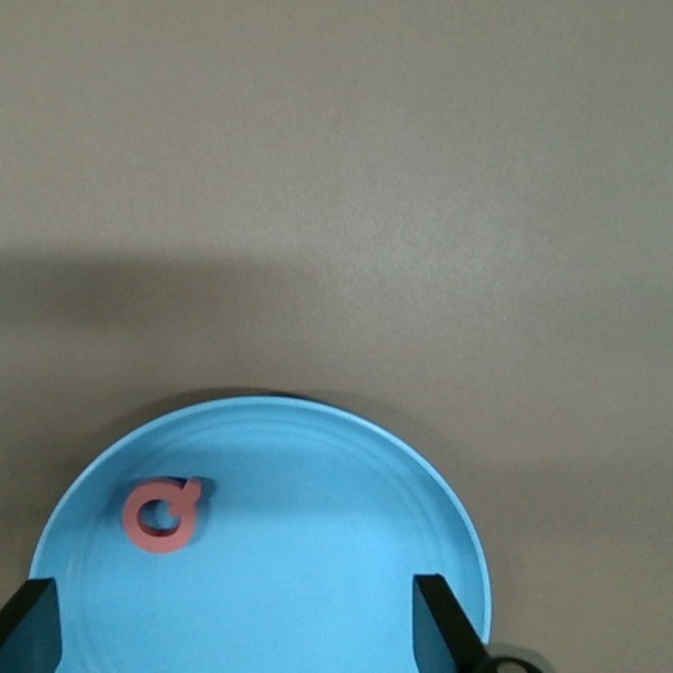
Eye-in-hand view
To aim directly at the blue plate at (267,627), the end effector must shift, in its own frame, down.
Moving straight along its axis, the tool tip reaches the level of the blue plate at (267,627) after 0.102 meters.
